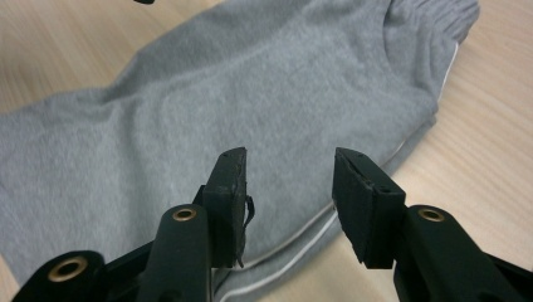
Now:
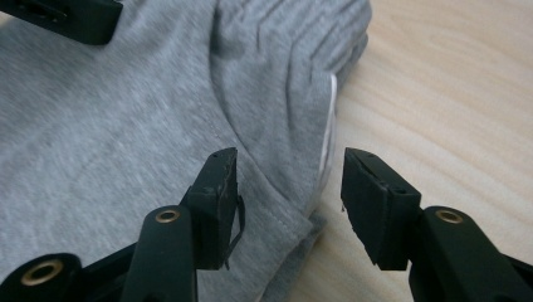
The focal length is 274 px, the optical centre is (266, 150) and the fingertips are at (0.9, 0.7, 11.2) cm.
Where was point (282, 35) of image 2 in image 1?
[428, 17]
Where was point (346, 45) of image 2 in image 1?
[464, 30]
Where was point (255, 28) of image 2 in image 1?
[414, 11]
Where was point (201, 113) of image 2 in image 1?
[373, 51]
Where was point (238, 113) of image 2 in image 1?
[394, 55]
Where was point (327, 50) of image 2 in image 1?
[452, 30]
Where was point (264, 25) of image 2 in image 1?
[418, 11]
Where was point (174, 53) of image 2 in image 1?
[363, 16]
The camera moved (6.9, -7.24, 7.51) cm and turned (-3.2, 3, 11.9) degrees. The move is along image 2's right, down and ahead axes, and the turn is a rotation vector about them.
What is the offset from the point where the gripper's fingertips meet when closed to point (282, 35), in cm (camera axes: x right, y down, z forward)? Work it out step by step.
Match in image 1: (428, 17)
Lens distortion: small
With the camera's turn undone = (428, 17) rotated by (3.2, -3, -11.9) degrees = (382, -28)
Parallax in x = 382 - 282 = 100 px
Pixels from centre = 382 - 266 = 116 px
Depth = (focal length * move right - pixels from centre * move ahead) / parallax = (274 * 6.9 - 116 * 7.51) / 100 = (1890.6 - 871.16) / 100 = 1019.44 / 100 = 10.2 cm
Right of the camera = (x - centre x) * depth / focal length = (282 - 266) * 10.2 / 274 = 0.6 cm
Down from the camera = (y - centre y) * depth / focal length = (35 - 150) * 10.2 / 274 = -4.3 cm
Offset = (right, down, depth) - fingertips = (0.6, -4.3, 10.2) - (0.9, 0.7, 11.2) = (-0.3, -5.0, -1.0) cm
Between the fingers? no
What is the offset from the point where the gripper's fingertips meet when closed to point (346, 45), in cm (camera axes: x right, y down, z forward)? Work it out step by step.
Match in image 1: (464, 30)
Lens distortion: small
With the camera's turn undone = (464, 30) rotated by (3.2, -3, -11.9) degrees = (419, -21)
Parallax in x = 419 - 346 = 73 px
Pixels from centre = 419 - 266 = 153 px
Depth = (focal length * move right - pixels from centre * move ahead) / parallax = (274 * 6.9 - 153 * 7.51) / 73 = (1890.6 - 1149.03) / 73 = 741.57 / 73 = 10.2 cm
Right of the camera = (x - centre x) * depth / focal length = (346 - 266) * 10.2 / 274 = 3.0 cm
Down from the camera = (y - centre y) * depth / focal length = (45 - 150) * 10.2 / 274 = -3.9 cm
Offset = (right, down, depth) - fingertips = (3.0, -3.9, 10.2) - (0.9, 0.7, 11.2) = (2.1, -4.6, -1.0) cm
Between the fingers? no
